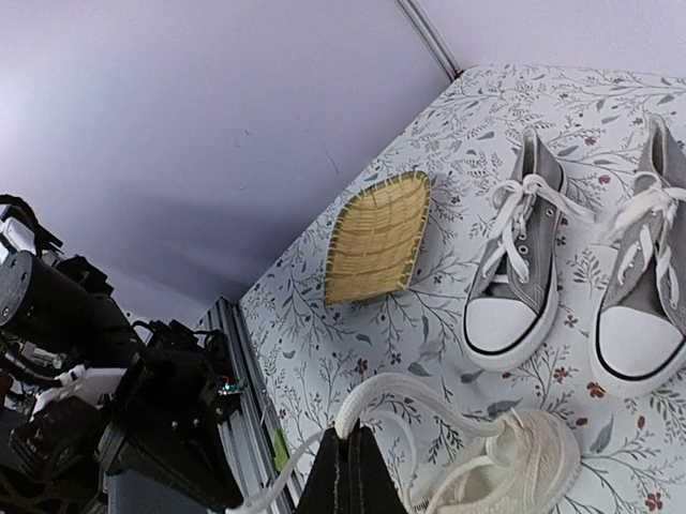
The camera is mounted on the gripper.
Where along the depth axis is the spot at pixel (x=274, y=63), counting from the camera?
62.1 centimeters
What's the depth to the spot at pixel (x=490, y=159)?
48.0 centimeters
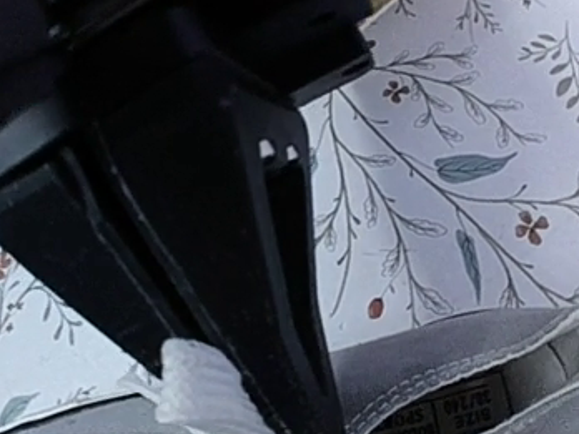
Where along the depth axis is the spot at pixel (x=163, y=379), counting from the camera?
8.1 centimeters
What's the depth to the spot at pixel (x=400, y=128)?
24.2 centimeters
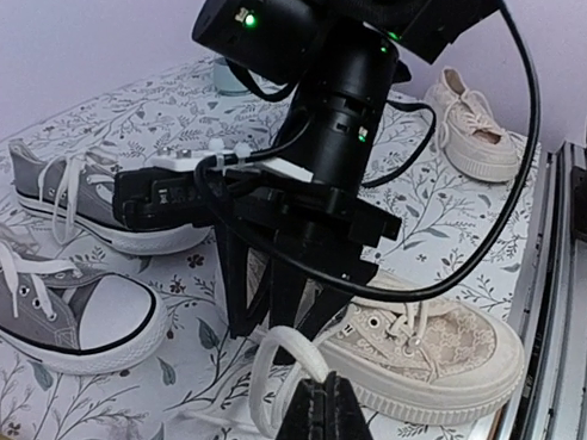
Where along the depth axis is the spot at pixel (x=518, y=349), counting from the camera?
24.7 centimeters
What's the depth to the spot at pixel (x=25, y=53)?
49.8 centimeters
